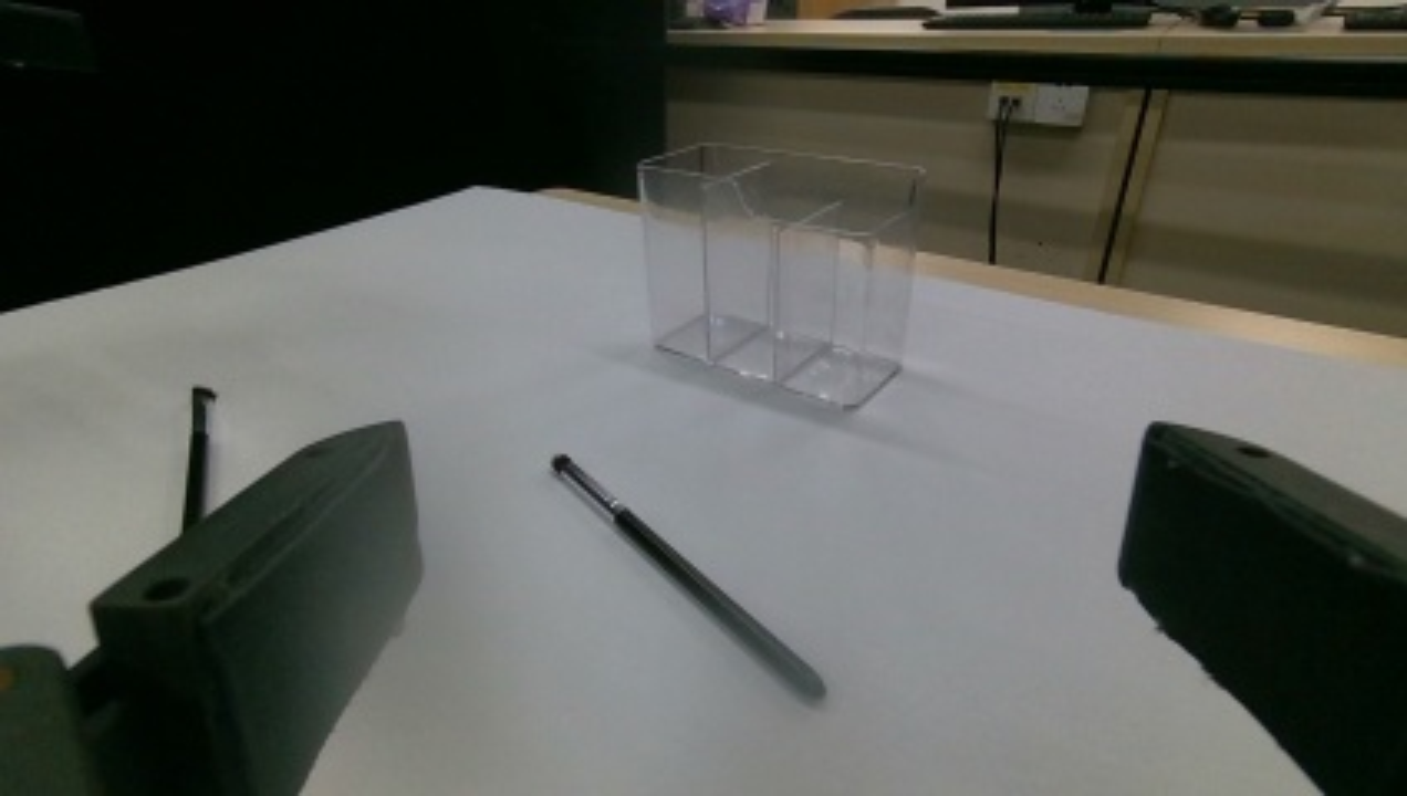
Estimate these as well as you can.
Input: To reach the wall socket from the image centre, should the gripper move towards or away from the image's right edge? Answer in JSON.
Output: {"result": "towards"}
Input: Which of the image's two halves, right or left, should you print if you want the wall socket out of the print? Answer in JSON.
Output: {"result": "left"}
